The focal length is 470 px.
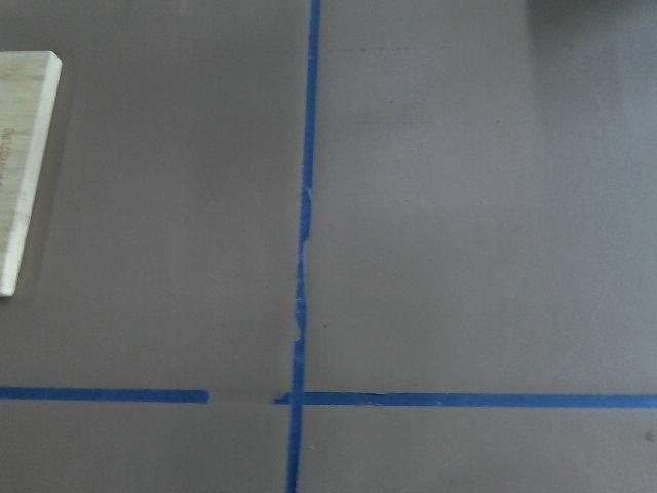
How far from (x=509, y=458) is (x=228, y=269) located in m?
0.271

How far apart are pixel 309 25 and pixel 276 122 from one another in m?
0.112

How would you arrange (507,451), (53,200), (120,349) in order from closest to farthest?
1. (507,451)
2. (120,349)
3. (53,200)

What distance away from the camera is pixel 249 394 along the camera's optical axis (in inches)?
15.12

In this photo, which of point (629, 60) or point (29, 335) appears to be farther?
point (629, 60)

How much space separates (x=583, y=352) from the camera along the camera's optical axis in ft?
1.245

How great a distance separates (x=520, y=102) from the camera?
0.439 meters

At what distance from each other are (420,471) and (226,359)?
176 millimetres

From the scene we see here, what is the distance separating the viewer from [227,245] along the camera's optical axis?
0.418 meters

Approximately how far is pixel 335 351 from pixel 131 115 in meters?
0.296

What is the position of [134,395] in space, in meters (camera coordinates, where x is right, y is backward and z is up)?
(-0.160, -0.389, -0.124)

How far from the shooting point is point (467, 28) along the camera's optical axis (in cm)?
46.3

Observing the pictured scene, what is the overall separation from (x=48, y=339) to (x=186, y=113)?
0.774 ft

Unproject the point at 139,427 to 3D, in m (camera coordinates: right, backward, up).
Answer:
(-0.153, -0.382, -0.147)

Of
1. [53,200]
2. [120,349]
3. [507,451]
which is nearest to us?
[507,451]

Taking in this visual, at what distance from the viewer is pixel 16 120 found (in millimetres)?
443

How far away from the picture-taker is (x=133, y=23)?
19.12 inches

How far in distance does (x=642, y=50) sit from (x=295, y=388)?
1.462ft

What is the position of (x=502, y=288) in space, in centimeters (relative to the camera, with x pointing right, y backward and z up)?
(14.4, -39.6, -3.6)

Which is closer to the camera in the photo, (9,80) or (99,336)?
(99,336)

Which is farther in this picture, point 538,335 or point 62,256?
point 62,256

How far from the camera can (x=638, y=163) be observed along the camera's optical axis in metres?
0.418

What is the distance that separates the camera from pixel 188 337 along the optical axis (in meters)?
0.399
